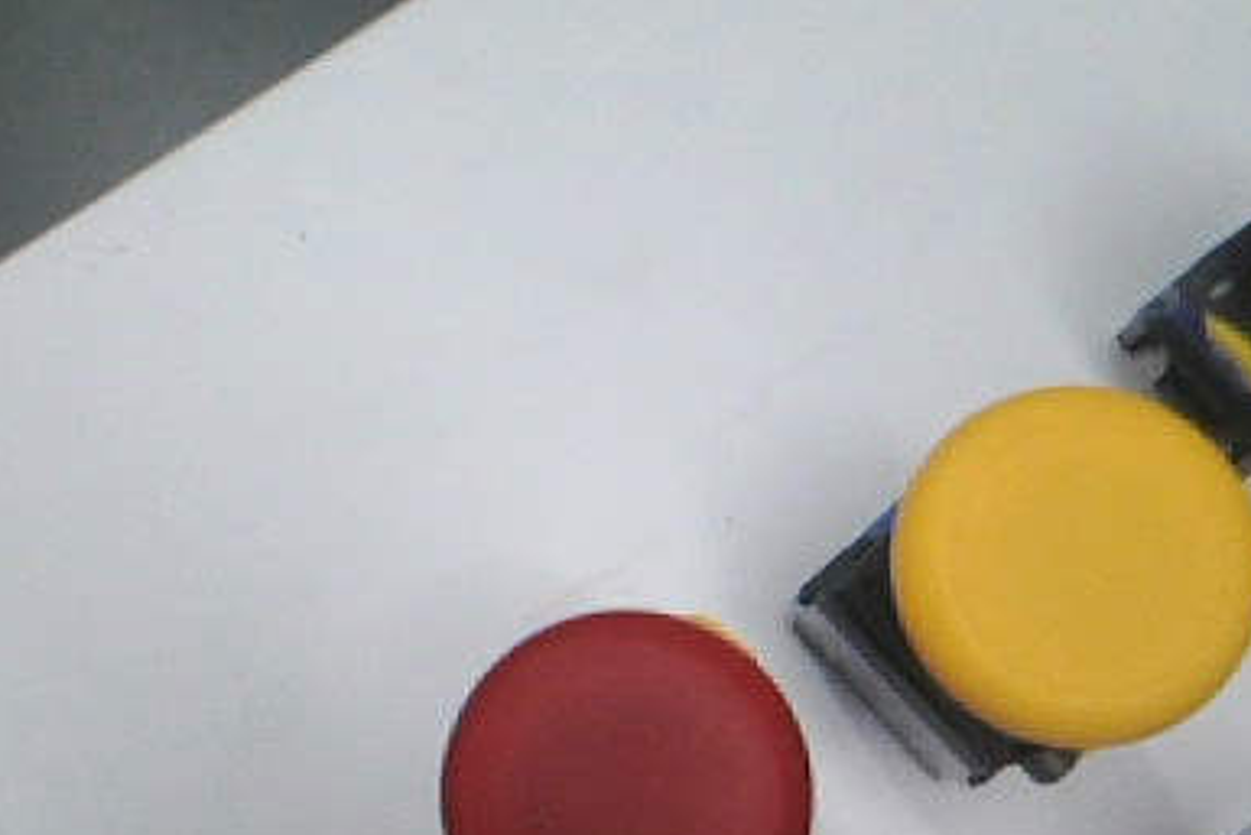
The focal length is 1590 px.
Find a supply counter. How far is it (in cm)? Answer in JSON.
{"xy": [554, 310], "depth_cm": 24.5}
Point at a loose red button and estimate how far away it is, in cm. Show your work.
Position in the image: (625, 794)
Edges: (440, 797), (813, 797)
Size in the image = 813 − 440 = 373 px
Physical size ≈ 3.8 cm
Depth = focal length × physical size ÷ size in the image = 1590 × 3.8 ÷ 373 = 16.2 cm
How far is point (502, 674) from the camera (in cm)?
16.4
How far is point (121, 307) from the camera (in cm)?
24.4
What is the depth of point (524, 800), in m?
0.160
